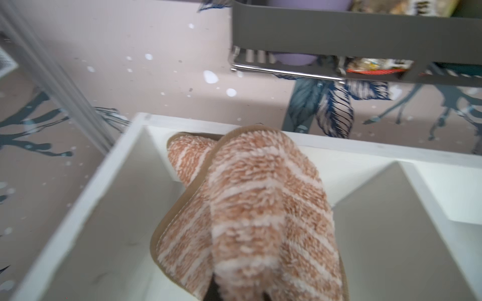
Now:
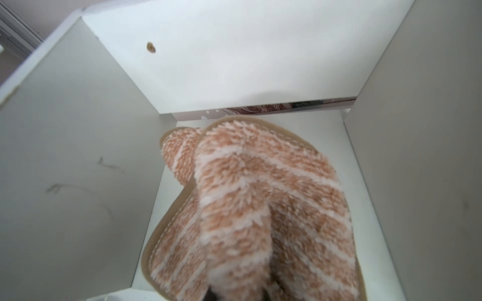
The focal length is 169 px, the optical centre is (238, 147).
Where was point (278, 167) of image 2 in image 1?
[288, 281]
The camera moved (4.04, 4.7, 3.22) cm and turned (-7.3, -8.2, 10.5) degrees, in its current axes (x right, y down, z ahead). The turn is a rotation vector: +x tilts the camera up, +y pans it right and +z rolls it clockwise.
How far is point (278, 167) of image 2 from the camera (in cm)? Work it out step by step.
Same point in image 1: (288, 281)
Lens distortion: small, but non-square pixels can throw off triangulation
Depth ≈ 7.3 cm
